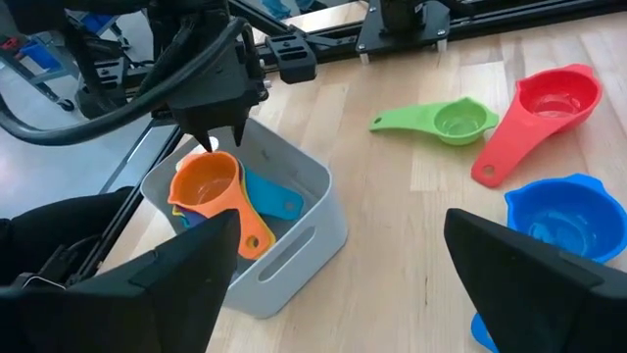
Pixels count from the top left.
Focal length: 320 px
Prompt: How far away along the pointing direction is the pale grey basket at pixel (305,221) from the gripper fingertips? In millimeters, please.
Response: Roughly 113 millimeters ahead of the tips.

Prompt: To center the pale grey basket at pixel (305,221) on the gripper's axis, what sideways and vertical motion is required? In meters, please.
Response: Go 0.016 meters to the left and 0.059 meters down.

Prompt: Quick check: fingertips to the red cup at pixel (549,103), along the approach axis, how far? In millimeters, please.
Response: 211 millimeters.

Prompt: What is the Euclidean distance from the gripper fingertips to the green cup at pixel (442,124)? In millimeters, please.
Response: Close to 265 millimeters.

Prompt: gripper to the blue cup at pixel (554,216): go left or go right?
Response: I'm going with right.

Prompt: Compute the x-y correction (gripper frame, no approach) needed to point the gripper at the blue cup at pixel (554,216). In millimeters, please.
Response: The in-plane displacement from the gripper axis to the blue cup at pixel (554,216) amounts to 175 millimeters to the right and 59 millimeters down.

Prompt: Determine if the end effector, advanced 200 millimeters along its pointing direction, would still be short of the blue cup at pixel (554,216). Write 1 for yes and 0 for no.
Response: 0

